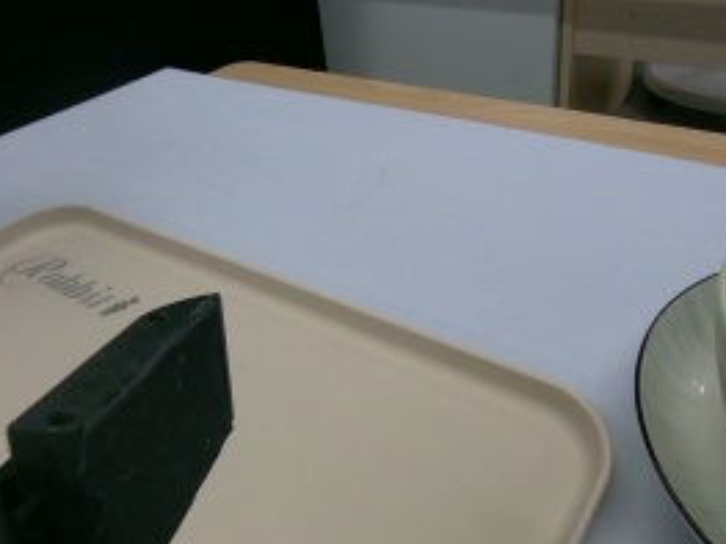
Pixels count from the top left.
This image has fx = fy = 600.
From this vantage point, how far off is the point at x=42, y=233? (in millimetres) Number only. 400
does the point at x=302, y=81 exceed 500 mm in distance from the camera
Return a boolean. True
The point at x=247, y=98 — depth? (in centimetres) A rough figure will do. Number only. 56
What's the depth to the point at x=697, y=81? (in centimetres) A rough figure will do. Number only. 161
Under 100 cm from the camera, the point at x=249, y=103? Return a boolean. True
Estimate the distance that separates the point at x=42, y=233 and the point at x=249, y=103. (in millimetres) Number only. 220
